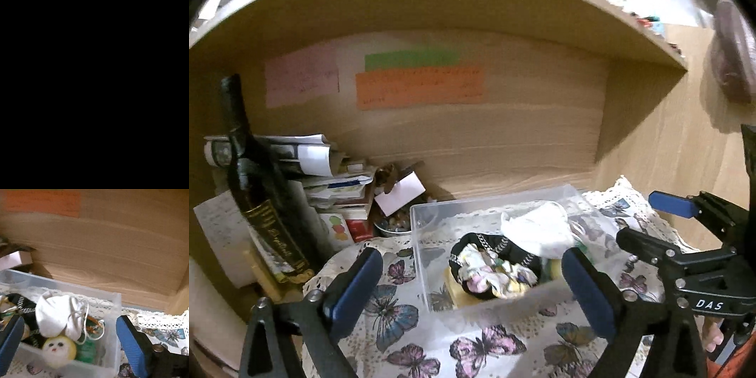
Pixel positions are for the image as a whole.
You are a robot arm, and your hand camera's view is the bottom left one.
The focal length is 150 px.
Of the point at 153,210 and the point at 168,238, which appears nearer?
the point at 153,210

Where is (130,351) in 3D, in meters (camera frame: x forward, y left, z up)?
(0.090, -0.025, -0.044)

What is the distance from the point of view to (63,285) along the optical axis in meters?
0.292

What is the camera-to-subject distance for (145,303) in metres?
0.436

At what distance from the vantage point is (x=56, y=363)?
0.170m

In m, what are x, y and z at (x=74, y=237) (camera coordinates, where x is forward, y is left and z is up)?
(0.362, 0.048, 0.113)

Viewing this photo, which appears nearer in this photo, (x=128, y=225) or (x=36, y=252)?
(x=128, y=225)

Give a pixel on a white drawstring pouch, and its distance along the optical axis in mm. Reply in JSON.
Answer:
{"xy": [58, 316], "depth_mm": 220}

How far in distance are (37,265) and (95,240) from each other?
179mm

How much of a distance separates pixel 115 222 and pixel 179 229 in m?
0.170

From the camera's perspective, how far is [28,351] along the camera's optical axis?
0.546 feet

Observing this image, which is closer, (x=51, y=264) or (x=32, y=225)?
(x=32, y=225)

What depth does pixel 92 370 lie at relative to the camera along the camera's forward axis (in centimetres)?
16.2

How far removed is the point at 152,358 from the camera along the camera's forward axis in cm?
7.3

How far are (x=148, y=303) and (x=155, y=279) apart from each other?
0.082m

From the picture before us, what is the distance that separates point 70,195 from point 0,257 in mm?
231

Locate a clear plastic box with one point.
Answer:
(112,352)

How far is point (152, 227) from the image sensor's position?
13.05 inches

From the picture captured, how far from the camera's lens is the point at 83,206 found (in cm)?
32.1
